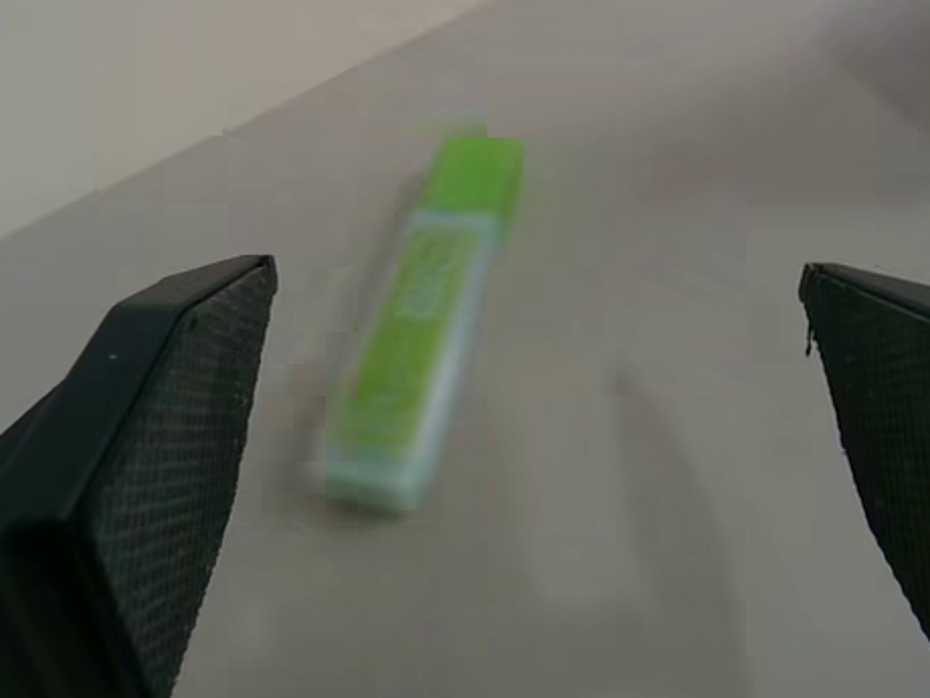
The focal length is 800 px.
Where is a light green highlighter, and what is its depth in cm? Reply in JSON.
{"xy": [381, 446], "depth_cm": 15.5}
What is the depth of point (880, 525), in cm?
8.2
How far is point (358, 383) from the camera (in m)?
0.166
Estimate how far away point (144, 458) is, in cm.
6.4
